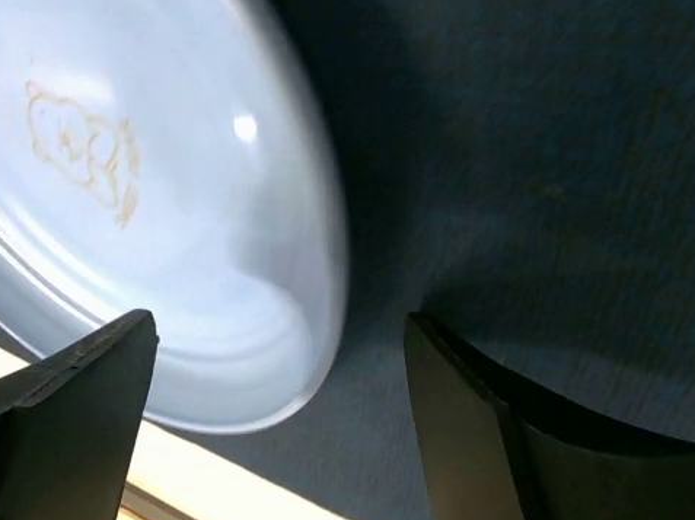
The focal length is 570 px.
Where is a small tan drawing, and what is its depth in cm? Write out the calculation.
Location: (85, 144)
Opposite edges: (28, 93), (135, 182)
Apparent size = sqrt((135 - 28)^2 + (182 - 93)^2) = 139 px
Physical size: about 4.2 cm
Depth = focal length * physical size / apparent size = 570 * 4.2 / 139 = 17.2 cm
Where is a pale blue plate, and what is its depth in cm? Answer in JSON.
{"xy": [41, 123], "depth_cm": 17.6}
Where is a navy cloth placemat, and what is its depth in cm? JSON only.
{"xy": [550, 95], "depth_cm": 10.1}
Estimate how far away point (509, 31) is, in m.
0.098
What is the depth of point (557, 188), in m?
0.111
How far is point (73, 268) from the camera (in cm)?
21.8
